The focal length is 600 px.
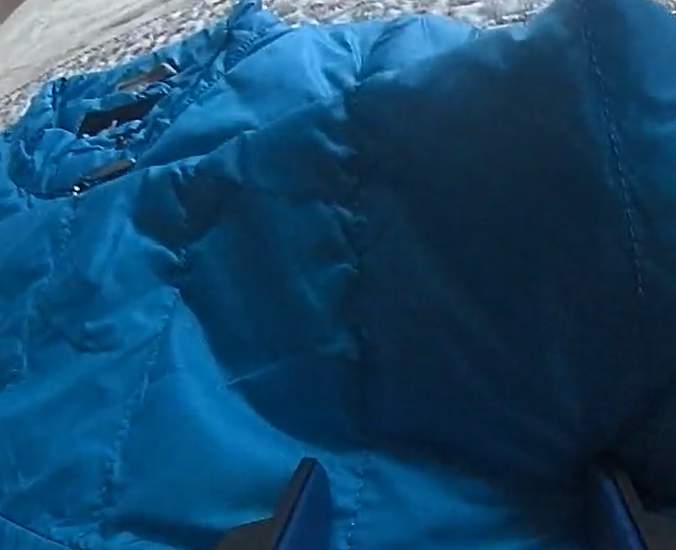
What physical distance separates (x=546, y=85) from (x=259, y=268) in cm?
8.6

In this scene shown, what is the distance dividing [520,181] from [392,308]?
1.54 inches

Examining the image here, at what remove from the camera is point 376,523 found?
115 millimetres

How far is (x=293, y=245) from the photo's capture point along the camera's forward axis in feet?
0.507

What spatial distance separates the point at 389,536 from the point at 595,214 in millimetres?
75

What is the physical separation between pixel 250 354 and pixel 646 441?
9.6cm

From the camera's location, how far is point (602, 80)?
0.346 feet

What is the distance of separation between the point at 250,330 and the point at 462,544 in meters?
0.076

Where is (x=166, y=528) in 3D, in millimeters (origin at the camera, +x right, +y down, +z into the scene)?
(-41, 55, 123)

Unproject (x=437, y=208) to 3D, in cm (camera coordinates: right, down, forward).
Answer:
(2.1, -1.4, 12.9)

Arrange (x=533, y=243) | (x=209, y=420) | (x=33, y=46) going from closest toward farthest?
(x=533, y=243) < (x=209, y=420) < (x=33, y=46)

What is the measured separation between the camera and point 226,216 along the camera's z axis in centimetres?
17.4

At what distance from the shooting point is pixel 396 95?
143 millimetres

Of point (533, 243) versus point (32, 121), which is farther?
point (32, 121)

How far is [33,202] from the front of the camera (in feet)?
0.940

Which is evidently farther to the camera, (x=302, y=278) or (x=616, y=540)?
(x=302, y=278)

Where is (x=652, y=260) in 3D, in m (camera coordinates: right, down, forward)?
(0.055, -0.003, 0.096)

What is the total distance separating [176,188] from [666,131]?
14.9 centimetres

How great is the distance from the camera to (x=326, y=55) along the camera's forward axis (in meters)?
0.248

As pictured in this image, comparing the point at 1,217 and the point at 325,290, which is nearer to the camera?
the point at 325,290

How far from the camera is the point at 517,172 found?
115mm

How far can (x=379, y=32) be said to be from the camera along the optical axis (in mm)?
246

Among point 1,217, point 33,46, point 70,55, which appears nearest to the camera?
point 1,217
